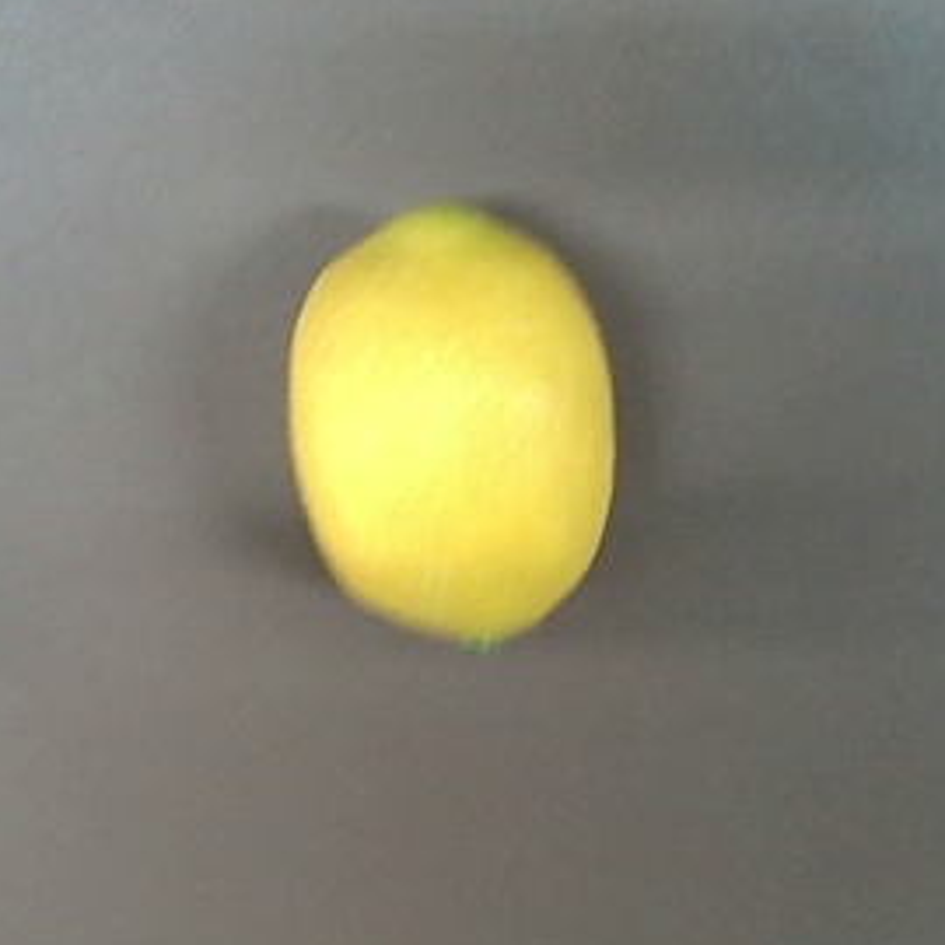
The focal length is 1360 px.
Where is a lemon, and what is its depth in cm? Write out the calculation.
Location: (453, 376)
Edges: (453, 204), (453, 638)
Size in the image = 638 − 204 = 434 px
Actual size ≈ 8.3 cm
Distance = focal length × actual size ÷ size in the image = 1360 × 8.3 ÷ 434 = 26.0 cm
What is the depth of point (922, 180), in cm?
28.0
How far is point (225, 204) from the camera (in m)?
0.28
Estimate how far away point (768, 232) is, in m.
0.28
